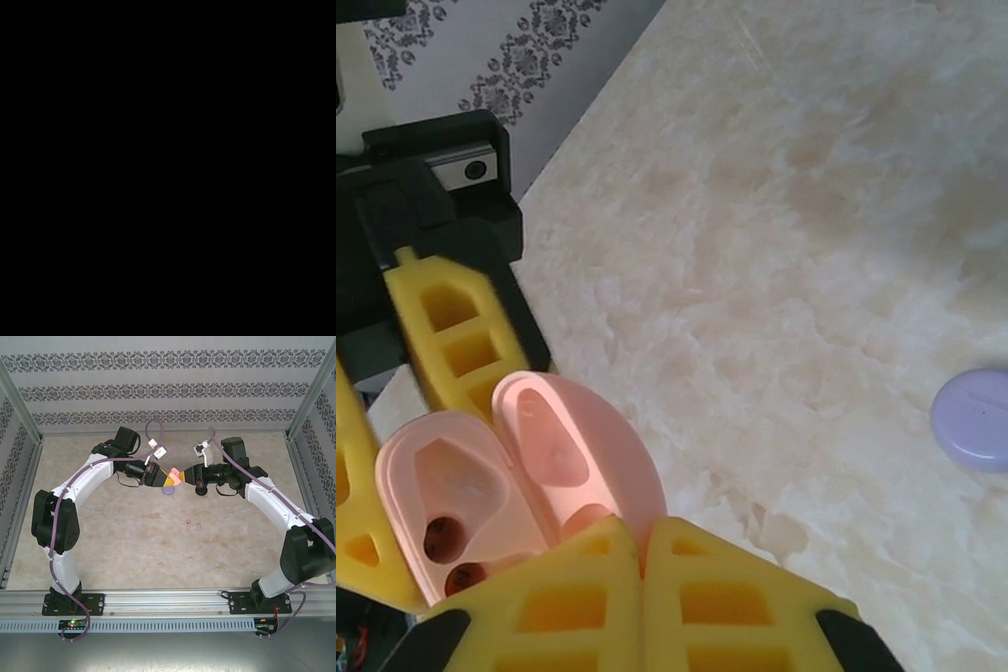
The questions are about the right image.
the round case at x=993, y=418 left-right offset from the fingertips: right by 16.0 cm
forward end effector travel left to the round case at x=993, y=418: 13.9 cm
